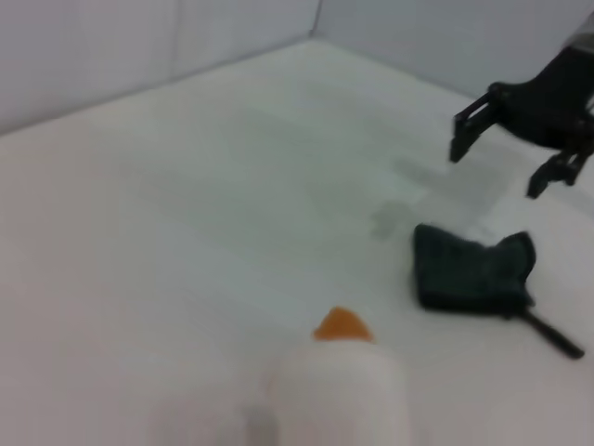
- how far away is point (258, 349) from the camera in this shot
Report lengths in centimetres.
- approximately 36 cm
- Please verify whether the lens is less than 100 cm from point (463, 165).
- yep
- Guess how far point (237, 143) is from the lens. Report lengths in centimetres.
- approximately 60 cm
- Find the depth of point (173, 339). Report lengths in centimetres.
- approximately 35 cm
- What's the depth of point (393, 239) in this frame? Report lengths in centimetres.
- approximately 52 cm
